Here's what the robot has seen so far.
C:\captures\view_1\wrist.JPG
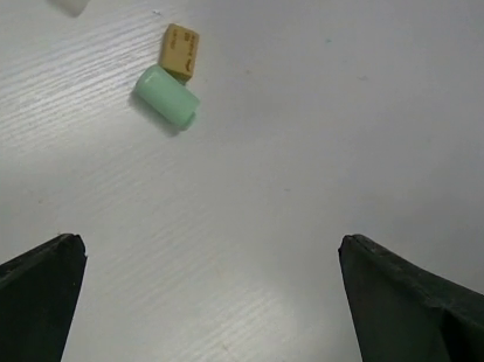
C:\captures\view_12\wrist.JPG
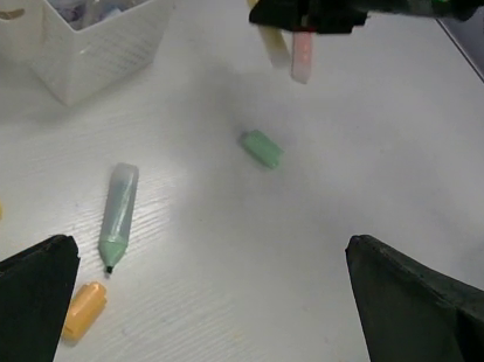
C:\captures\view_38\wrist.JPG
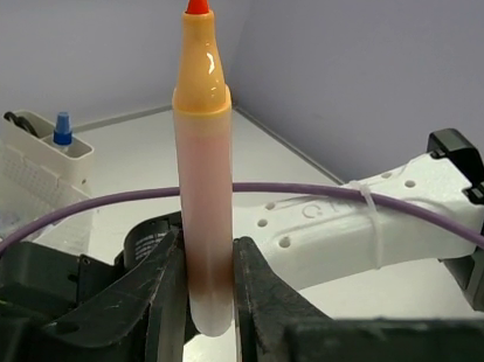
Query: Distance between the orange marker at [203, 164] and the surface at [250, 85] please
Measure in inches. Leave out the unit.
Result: 39.8
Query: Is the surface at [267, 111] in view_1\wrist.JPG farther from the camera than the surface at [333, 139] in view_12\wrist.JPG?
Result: Nope
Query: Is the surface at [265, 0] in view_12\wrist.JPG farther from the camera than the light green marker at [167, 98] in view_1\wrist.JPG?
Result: Yep
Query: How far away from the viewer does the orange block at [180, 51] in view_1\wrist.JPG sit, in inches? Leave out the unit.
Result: 12.1
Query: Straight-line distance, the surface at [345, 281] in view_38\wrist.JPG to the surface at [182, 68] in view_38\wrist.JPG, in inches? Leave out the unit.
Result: 25.9
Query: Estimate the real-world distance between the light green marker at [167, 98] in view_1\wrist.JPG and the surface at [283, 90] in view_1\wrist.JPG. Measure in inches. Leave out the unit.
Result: 3.9
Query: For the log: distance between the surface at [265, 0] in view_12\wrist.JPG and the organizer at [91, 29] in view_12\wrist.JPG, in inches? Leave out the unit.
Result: 6.4
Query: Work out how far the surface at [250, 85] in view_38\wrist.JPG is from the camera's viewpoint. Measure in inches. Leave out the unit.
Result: 43.2
